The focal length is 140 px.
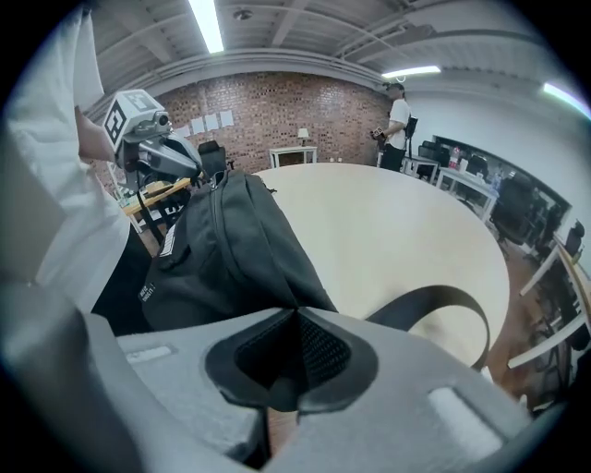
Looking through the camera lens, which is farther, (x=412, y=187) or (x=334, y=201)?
(x=412, y=187)

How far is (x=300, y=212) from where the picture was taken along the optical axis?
0.321m

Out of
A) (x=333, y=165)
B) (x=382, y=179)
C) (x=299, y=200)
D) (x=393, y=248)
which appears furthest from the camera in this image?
(x=333, y=165)

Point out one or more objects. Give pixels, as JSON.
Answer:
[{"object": "bag", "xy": [232, 260]}]

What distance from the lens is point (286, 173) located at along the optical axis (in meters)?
0.650

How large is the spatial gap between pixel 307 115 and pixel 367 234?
3.361 metres

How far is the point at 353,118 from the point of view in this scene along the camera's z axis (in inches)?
105.19

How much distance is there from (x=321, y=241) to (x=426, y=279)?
0.171 meters

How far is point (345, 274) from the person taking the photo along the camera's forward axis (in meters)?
0.176

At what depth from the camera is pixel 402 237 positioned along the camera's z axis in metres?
0.227

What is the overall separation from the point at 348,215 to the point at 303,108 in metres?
3.286

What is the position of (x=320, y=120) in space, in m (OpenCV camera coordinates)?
(0.491, -2.608, 2.523)

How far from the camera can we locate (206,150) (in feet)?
5.700

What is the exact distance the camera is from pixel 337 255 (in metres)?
0.205

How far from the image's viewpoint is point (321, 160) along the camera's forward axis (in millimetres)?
3106

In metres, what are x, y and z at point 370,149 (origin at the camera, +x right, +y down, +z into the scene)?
(2.051, -2.535, 3.306)

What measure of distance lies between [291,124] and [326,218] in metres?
3.139
